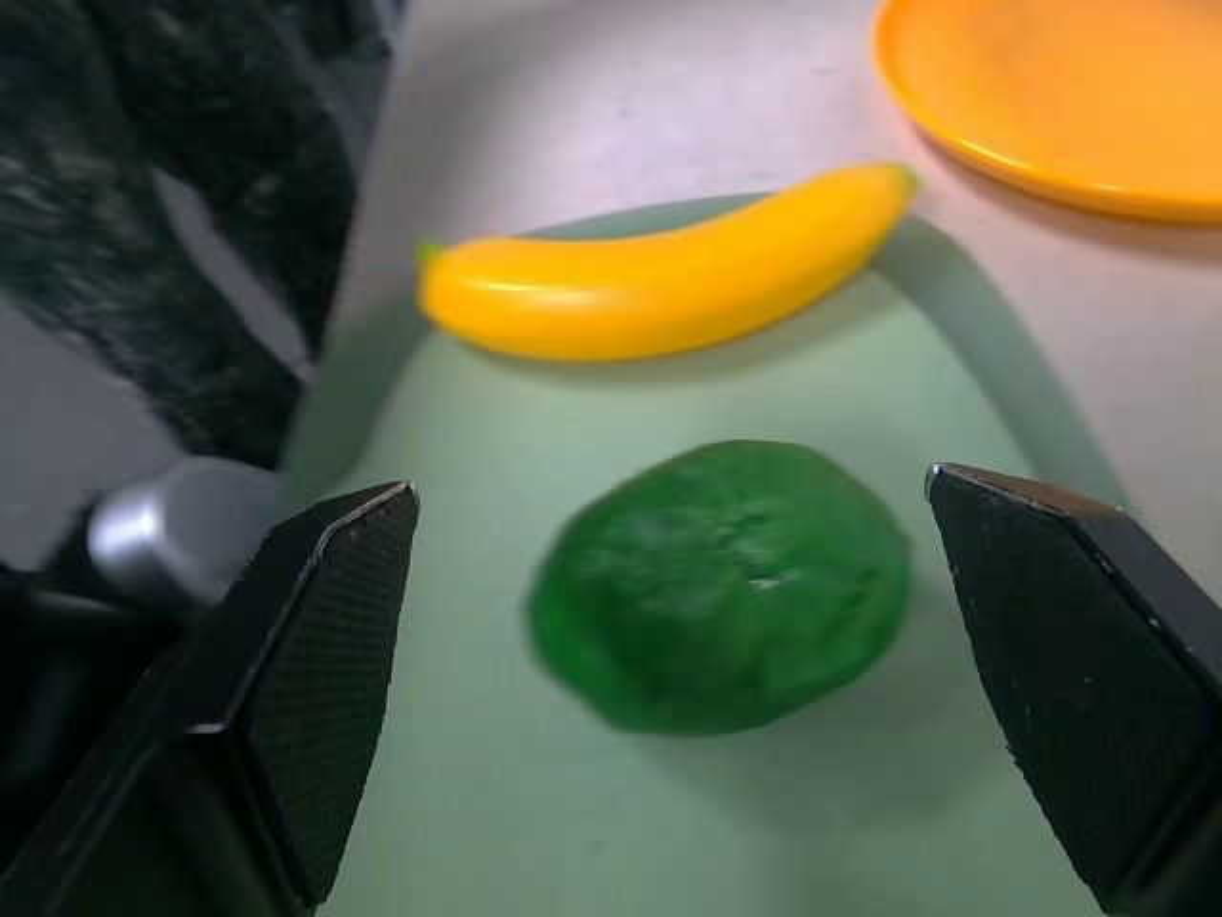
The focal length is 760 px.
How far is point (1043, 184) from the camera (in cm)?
21.5
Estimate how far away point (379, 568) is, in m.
0.09
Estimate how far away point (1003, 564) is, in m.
0.08
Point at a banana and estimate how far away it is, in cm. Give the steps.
Location: (690, 287)
Opposite edges: (438, 322), (886, 236)
Span in pixels = sqrt((886 - 438)**2 + (322 - 236)**2) = 456 px
Physical span ~ 12.7 cm
Depth = focal length * physical span / span in pixels = 760 * 12.7 / 456 = 21.2 cm
